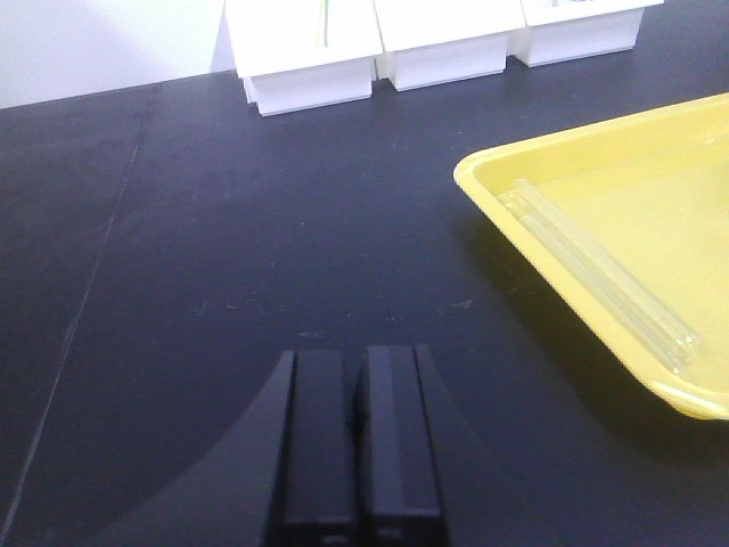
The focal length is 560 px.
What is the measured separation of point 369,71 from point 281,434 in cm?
56.8

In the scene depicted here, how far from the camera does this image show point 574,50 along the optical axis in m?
0.64

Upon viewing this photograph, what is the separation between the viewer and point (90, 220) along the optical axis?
47.4 centimetres

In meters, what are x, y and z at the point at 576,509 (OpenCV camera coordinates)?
(0.090, 0.106, 0.228)

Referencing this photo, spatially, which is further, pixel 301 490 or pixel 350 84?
pixel 350 84

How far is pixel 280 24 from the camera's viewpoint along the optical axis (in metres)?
0.74

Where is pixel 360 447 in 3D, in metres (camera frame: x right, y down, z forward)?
(0.001, 0.031, 0.088)

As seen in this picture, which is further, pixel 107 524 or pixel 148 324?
pixel 148 324

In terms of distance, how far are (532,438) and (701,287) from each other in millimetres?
149

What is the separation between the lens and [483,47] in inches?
24.11

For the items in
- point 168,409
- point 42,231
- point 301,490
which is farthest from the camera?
point 42,231

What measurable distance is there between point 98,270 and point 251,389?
17.9cm

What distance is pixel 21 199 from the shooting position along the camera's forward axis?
521 mm

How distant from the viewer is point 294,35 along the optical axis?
735 mm

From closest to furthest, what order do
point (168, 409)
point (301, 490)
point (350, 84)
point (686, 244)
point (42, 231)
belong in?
1. point (301, 490)
2. point (168, 409)
3. point (686, 244)
4. point (42, 231)
5. point (350, 84)

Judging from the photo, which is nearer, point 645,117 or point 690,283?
point 690,283

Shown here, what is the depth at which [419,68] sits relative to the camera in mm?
619

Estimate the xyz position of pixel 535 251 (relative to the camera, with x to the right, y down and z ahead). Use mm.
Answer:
(103, 2, 317)

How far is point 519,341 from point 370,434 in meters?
0.24

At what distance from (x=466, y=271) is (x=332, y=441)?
0.923ft

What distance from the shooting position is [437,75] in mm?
629

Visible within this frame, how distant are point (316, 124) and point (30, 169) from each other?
0.971 ft

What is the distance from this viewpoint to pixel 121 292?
1.260 ft
